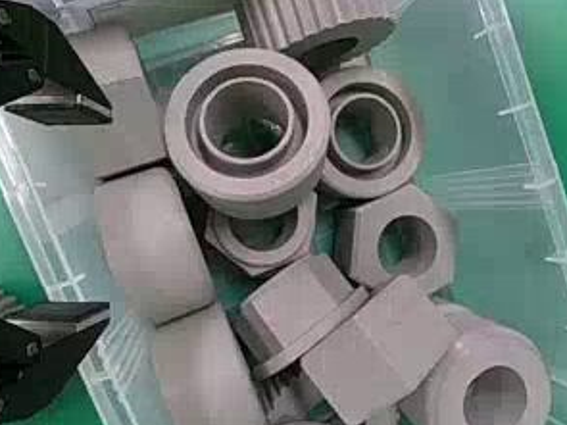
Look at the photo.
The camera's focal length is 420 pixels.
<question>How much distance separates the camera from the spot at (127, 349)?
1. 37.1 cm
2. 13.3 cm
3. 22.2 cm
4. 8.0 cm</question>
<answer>3</answer>
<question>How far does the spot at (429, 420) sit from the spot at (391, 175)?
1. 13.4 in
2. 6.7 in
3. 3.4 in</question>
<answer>2</answer>
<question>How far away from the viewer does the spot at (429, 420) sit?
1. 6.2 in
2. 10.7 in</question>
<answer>2</answer>
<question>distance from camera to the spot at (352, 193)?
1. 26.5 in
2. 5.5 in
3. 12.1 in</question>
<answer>3</answer>
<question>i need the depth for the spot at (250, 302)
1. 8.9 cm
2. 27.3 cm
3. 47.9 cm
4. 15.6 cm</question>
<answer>2</answer>
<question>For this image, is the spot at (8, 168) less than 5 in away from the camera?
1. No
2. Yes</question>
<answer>1</answer>
